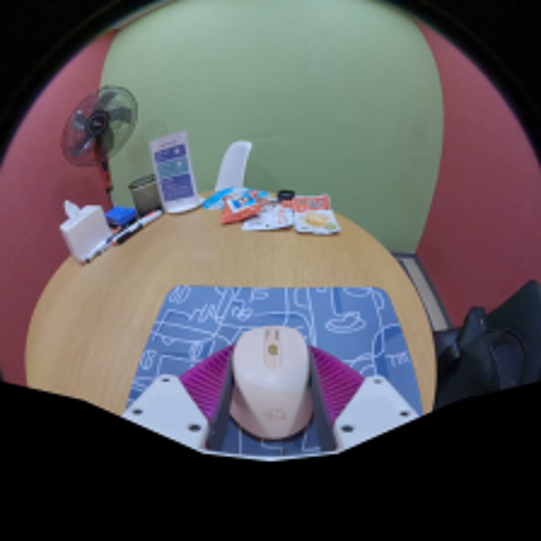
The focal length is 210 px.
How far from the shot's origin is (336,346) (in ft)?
0.68

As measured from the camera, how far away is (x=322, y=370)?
119mm

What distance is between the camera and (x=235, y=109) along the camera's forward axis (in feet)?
2.95

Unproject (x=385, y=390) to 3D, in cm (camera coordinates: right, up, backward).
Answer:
(5.9, -6.2, -8.3)

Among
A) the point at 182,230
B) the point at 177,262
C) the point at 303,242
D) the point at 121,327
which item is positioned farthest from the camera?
the point at 182,230

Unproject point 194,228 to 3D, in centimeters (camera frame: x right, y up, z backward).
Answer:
(-15.9, 8.7, -41.6)

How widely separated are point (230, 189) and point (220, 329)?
1.494 feet

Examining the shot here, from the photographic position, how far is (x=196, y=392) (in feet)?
0.29

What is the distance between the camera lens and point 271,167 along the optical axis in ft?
3.73

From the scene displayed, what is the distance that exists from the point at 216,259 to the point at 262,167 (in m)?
0.99

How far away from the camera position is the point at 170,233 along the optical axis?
406 millimetres

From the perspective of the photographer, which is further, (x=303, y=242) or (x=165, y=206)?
(x=165, y=206)

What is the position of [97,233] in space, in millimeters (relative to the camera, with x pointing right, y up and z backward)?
(-414, 88, -369)

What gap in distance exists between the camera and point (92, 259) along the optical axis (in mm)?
353

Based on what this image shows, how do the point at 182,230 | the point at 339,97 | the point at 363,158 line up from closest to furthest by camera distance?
the point at 182,230 → the point at 339,97 → the point at 363,158

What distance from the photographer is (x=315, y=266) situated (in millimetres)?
311

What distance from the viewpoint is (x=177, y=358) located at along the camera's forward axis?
0.652 feet

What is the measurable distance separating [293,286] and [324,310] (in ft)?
0.18

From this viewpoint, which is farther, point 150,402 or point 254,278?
point 254,278

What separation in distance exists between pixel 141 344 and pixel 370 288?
1.015ft

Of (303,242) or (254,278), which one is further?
(303,242)

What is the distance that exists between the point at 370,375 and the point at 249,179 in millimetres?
1227

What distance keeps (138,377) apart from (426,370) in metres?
0.32
